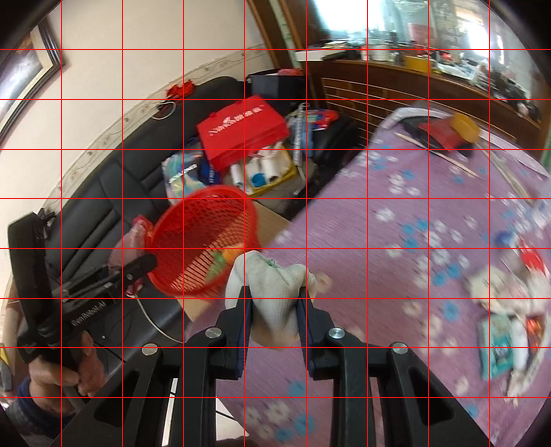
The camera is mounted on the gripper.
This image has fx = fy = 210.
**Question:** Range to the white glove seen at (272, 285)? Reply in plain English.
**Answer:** It's roughly 10.9cm from the lens.

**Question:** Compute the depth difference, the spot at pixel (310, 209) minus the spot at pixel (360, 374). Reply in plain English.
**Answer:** The spot at pixel (310, 209) is 27.0cm farther back.

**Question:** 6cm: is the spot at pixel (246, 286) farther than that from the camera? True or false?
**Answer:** True.

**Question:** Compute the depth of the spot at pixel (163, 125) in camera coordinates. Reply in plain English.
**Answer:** It's about 88.4cm away.

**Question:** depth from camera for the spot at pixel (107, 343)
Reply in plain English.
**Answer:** I'd say 68.3cm.

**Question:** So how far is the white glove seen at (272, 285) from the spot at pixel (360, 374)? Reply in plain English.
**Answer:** ~6.6cm

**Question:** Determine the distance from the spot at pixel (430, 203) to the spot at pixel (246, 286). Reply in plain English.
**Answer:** Roughly 30.6cm in a straight line.

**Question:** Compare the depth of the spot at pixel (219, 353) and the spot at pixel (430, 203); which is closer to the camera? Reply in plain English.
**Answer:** The closer one is the spot at pixel (219, 353).

